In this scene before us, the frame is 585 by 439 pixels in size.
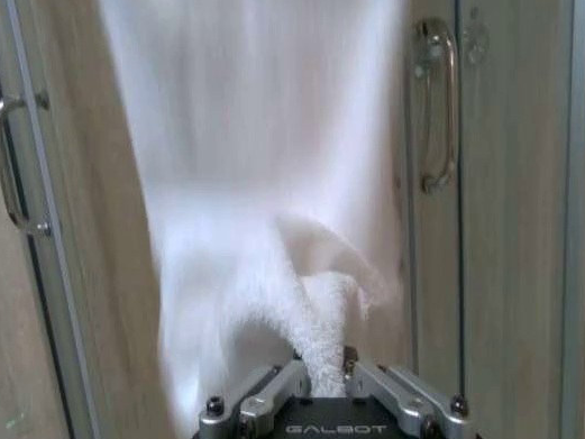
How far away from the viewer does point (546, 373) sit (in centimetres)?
77.5

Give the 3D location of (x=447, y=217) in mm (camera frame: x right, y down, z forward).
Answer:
(209, -2, 486)

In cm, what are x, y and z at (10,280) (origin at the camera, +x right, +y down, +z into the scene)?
(-69.7, 11.3, 91.6)

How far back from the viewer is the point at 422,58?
1.540 ft

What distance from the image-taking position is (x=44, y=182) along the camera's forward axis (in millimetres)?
585

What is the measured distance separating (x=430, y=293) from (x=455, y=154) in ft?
0.479

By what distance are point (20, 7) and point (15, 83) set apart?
0.083m

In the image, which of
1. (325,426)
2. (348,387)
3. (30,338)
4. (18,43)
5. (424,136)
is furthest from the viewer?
(30,338)

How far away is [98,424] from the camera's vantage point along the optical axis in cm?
62.6

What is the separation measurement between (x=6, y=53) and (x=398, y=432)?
0.686 meters

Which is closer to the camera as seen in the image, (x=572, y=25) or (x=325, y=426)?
(x=325, y=426)

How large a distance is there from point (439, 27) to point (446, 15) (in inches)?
0.50

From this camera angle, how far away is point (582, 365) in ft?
2.372

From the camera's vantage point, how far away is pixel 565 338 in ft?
2.429

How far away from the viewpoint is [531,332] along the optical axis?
2.577 ft

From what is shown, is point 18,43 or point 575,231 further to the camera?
point 575,231

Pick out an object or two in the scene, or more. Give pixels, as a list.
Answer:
- bunched towel (280,186)

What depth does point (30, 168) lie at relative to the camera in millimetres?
581
